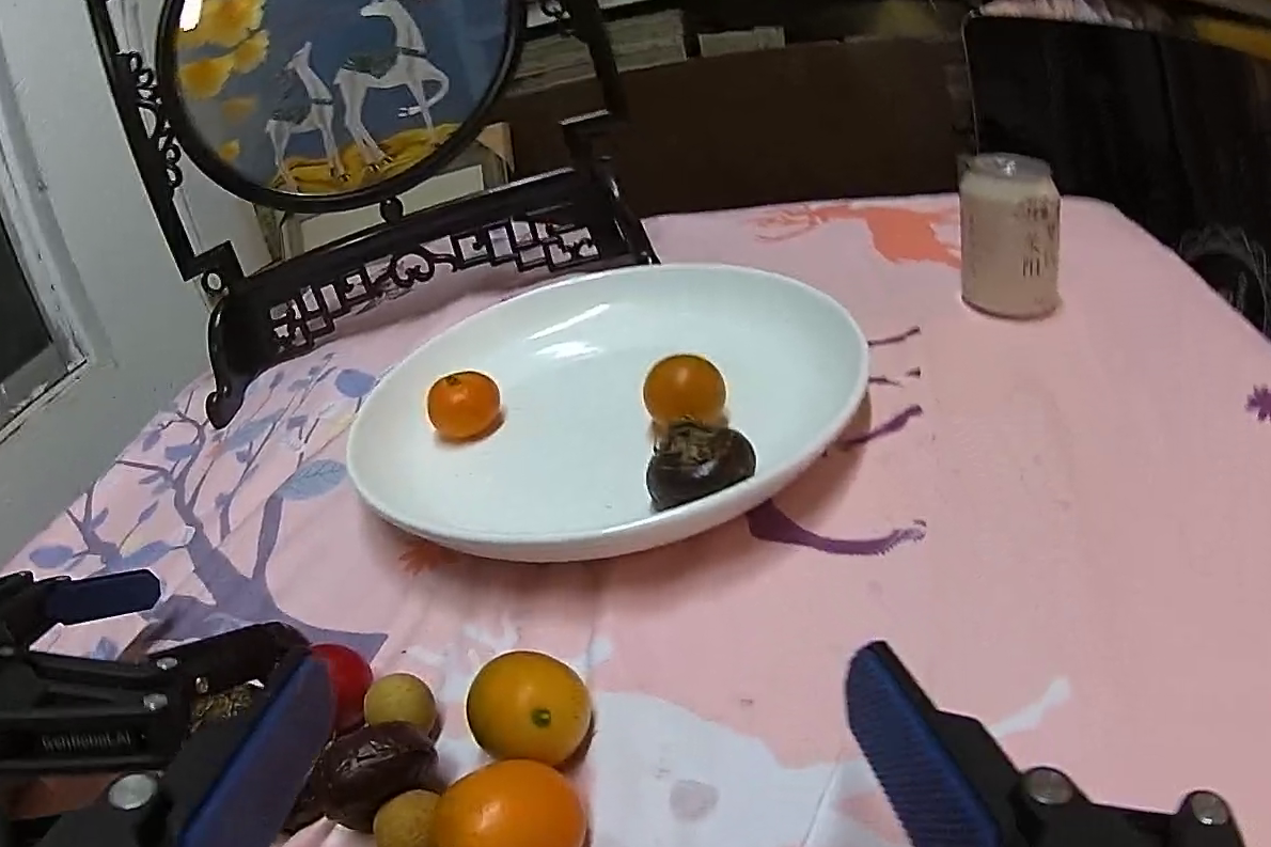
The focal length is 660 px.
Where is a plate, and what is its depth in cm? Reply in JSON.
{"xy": [551, 487], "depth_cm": 29.3}
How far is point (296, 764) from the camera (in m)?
0.093
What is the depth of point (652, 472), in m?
0.253
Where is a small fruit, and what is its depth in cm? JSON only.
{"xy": [528, 704], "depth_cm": 17.1}
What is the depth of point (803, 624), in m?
0.206
